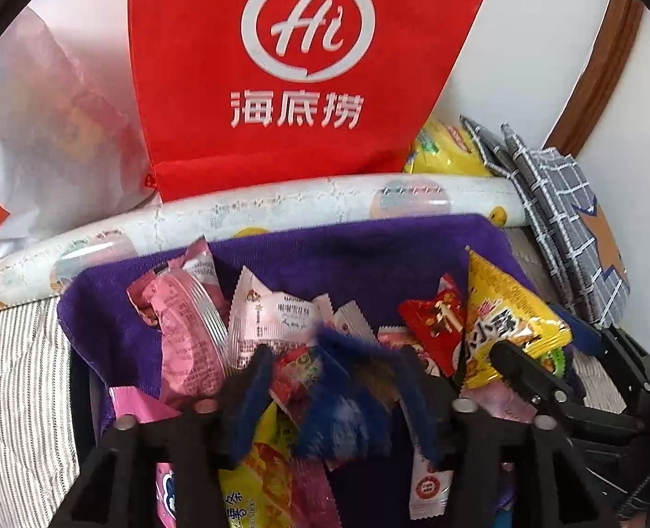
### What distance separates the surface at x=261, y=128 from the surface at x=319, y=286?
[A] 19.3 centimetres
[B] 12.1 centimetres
[B] 12.1 centimetres

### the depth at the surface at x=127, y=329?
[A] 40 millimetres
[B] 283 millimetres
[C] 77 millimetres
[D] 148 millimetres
[D] 148 millimetres

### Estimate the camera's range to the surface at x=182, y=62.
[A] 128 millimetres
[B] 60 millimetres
[A] 128 millimetres

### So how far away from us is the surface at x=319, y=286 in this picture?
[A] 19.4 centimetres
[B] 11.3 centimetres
[A] 19.4 centimetres

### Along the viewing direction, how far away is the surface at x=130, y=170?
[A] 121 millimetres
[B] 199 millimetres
[B] 199 millimetres

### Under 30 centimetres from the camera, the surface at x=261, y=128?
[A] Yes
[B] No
[A] Yes

